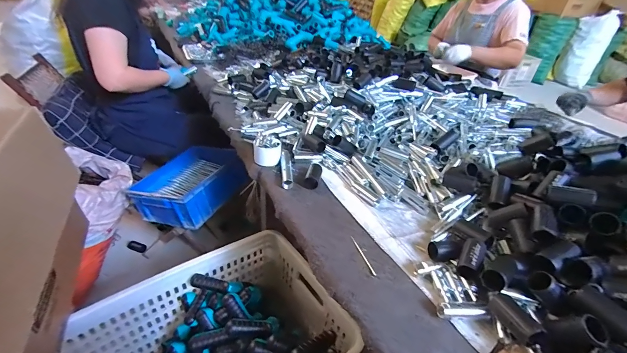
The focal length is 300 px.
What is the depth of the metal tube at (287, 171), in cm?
69.9
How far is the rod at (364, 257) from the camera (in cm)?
51.4
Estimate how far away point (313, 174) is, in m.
0.662
